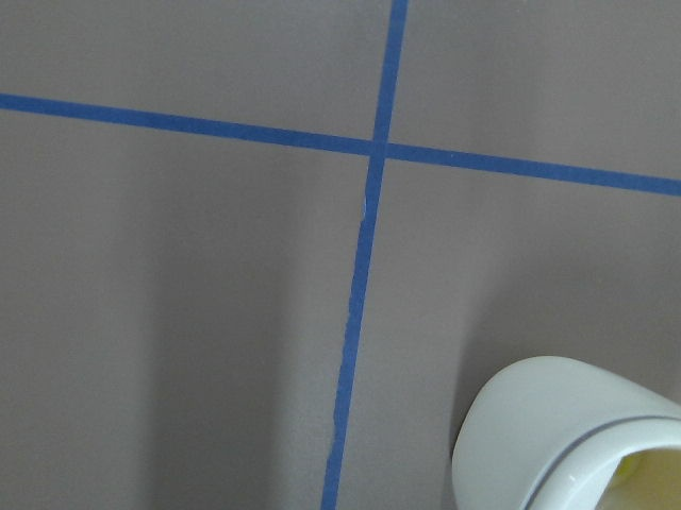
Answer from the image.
Prompt: How far away does the spot at pixel (x=269, y=216) sit from the point where this was shot?
Response: 0.320 meters

Prompt: Quick one: depth of the spot at pixel (x=170, y=492)?
Response: 0.333 meters

Prompt: Range to the spot at pixel (x=496, y=58)?
Response: 0.311 meters

